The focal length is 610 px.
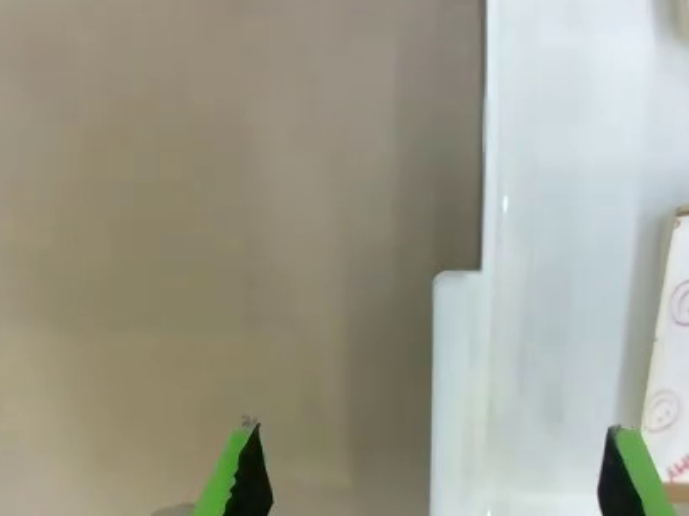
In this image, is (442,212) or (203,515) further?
(442,212)

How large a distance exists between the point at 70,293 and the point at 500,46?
0.646 feet

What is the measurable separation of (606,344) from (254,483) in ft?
0.474

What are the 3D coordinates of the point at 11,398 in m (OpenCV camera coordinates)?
(-0.164, 0.066, 0.265)

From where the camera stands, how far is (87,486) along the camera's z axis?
271 millimetres

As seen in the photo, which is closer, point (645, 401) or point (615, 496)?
point (615, 496)

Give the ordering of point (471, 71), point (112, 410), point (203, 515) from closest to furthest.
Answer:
point (203, 515), point (471, 71), point (112, 410)

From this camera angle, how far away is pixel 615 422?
0.221 m

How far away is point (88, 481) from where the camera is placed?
0.886 ft

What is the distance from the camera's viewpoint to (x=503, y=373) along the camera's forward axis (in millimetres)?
221

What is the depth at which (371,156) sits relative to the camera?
218 mm

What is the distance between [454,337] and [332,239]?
2.32 inches

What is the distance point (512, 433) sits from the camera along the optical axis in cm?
22.7

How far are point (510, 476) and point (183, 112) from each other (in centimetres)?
19.1

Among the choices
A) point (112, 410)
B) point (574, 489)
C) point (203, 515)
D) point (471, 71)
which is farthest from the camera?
point (112, 410)

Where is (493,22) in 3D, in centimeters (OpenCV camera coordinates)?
(4.6, -7.5, 18.1)

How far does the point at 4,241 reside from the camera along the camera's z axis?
24.6 cm

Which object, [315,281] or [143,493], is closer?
[315,281]

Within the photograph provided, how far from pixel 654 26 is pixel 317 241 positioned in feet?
0.477

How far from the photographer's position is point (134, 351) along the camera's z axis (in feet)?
0.816

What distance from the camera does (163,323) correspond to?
244 mm

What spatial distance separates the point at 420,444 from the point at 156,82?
0.177 metres

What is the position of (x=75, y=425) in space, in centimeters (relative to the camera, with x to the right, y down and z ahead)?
(-12.8, 7.7, 26.3)
